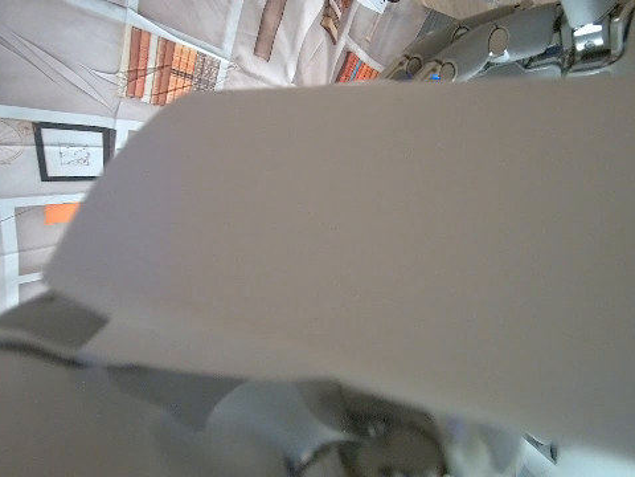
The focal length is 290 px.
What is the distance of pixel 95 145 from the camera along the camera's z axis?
0.492 metres

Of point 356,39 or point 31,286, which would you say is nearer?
point 31,286

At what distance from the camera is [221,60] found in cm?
59.0

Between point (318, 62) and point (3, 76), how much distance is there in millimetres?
653

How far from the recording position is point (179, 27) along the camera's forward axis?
49.7 cm

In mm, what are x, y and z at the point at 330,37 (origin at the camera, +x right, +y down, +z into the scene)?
(29, -480, 786)

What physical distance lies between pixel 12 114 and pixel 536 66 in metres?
0.604

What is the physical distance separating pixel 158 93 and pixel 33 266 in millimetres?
391

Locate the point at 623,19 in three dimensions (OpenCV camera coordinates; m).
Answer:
(0.148, -0.098, 0.161)

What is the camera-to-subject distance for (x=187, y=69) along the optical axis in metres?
0.545

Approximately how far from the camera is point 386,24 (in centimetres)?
93.2

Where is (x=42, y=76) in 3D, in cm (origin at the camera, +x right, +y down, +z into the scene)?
(-39.2, -21.3, 39.3)

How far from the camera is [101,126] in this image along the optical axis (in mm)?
484

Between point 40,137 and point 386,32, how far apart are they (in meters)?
0.941

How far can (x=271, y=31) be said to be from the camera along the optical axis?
2.106ft

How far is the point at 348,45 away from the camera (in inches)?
33.92

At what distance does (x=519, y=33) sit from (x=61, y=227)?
0.697 metres

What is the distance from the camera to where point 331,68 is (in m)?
0.856

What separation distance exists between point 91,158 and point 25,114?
107 millimetres

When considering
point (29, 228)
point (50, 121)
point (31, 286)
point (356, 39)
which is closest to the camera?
point (50, 121)

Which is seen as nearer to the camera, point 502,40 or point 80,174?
point 502,40

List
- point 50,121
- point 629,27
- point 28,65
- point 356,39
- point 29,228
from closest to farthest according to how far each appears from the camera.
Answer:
point 629,27 < point 28,65 < point 50,121 < point 29,228 < point 356,39

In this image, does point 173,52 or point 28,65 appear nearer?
point 28,65
